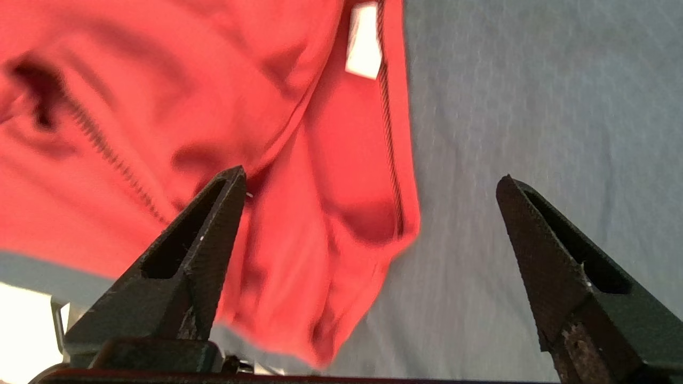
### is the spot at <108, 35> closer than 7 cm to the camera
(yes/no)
no

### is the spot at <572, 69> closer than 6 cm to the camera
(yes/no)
no

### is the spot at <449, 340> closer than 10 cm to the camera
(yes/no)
no

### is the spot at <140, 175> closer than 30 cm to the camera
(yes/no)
yes

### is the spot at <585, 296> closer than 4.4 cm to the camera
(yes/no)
no

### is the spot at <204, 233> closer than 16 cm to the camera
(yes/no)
yes

